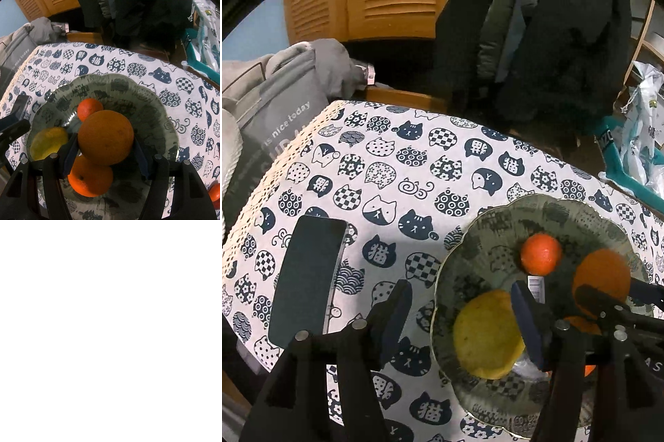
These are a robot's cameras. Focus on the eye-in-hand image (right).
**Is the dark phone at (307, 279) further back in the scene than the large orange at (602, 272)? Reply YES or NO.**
YES

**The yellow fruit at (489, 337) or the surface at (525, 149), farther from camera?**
surface at (525, 149)

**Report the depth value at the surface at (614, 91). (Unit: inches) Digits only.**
11.7

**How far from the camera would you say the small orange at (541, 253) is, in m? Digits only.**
0.193

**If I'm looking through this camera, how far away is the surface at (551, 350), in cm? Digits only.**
6.2

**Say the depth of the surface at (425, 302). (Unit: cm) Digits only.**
19.8

